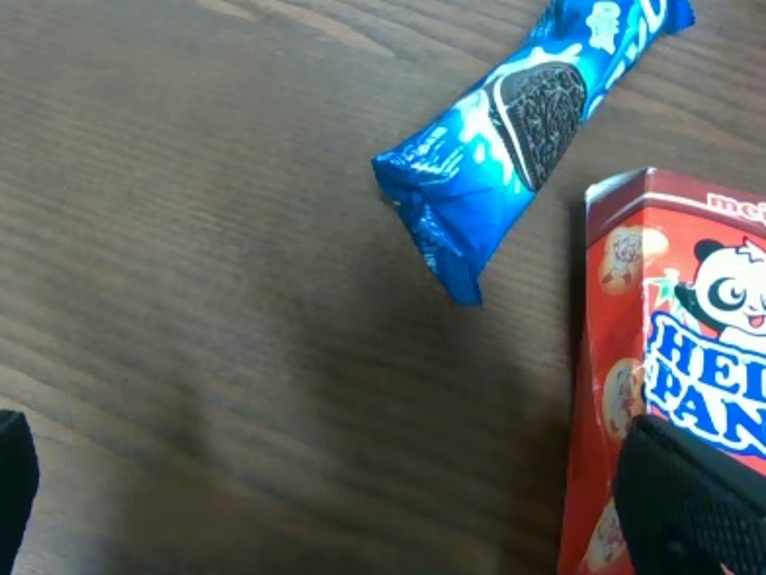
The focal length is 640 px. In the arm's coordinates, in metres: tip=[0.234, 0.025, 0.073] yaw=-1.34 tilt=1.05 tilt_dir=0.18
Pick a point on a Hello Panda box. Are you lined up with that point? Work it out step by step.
Hello Panda box: pixel (727, 347)
Going straight down, the gripper lands at: (283, 532)
Offset right in the picture ≈ 0.107 m
Offset up in the picture ≈ 0.039 m
Picture right, in the arm's axes = (cos(yaw), sin(yaw)) = (cos(-1.34), sin(-1.34)) = (0.229, -0.973)
Picture up, in the arm's axes = (-sin(yaw), cos(yaw)) = (0.973, 0.229)
Move = offset right * picture right + offset up * picture up = 0.107 * (0.229, -0.973) + 0.039 * (0.973, 0.229) = (0.062, -0.095) m
New position = tip + move = (0.234, 0.025) + (0.062, -0.095) = (0.296, -0.070) m
Length of the move = sqrt(0.062^2 + (-0.095)^2) = 0.113 m
Lined up (within 0.02 m)? 0.113 >= 0.02, so no
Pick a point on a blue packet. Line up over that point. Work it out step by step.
Blue packet: pixel (462, 175)
Going straight down, the gripper lands at: (283, 532)
Offset right in the picture ≈ 0.046 m
Offset up in the picture ≈ 0.090 m
Picture right, in the arm's axes = (cos(yaw), sin(yaw)) = (cos(-1.34), sin(-1.34)) = (0.229, -0.973)
Picture up, in the arm's axes = (-sin(yaw), cos(yaw)) = (0.973, 0.229)
Move = offset right * picture right + offset up * picture up = 0.046 * (0.229, -0.973) + 0.090 * (0.973, 0.229) = (0.098, -0.024) m
New position = tip + move = (0.234, 0.025) + (0.098, -0.024) = (0.332, 0.001) m
Length of the move = sqrt(0.098^2 + (-0.024)^2) = 0.101 m
Lined up before the move (within 0.02 m)? 0.101 >= 0.02, so no
